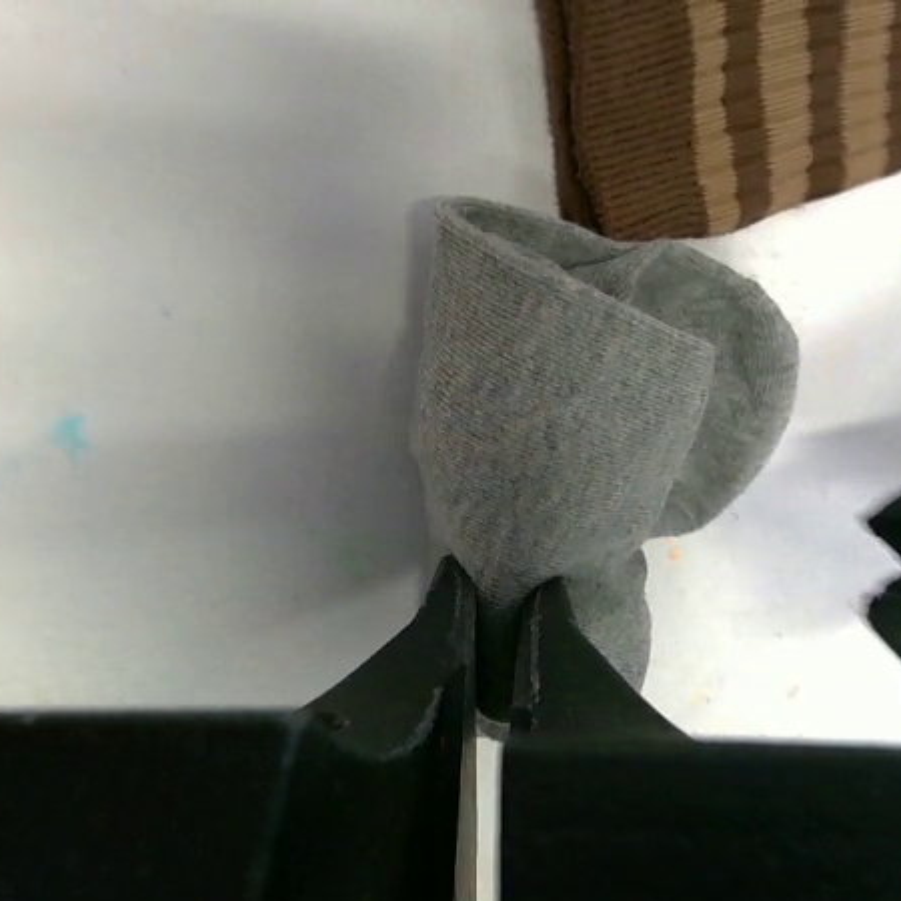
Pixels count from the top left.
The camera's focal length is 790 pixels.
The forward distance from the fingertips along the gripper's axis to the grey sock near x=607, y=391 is 0.8 centimeters.
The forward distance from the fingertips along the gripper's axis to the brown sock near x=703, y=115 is 7.4 centimeters.
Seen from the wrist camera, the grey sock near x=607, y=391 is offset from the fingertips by 1.6 centimeters right.
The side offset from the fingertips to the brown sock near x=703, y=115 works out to 3.7 centimeters right.
